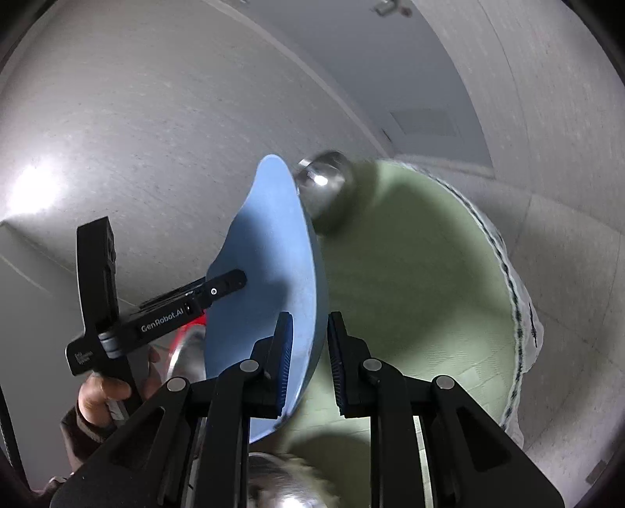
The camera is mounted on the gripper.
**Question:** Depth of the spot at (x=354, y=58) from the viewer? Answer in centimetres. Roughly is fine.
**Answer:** Its depth is about 92 cm.

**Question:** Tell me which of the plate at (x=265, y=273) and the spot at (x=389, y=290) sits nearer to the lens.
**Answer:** The nearer one is the plate at (x=265, y=273).

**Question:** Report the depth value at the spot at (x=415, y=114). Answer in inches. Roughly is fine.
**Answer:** The depth is 43 in.

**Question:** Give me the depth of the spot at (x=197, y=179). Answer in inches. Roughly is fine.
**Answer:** 46 in from the camera.

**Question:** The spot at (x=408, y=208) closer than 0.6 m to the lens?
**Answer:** yep

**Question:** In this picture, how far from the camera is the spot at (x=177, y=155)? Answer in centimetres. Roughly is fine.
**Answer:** Maybe 107 cm.

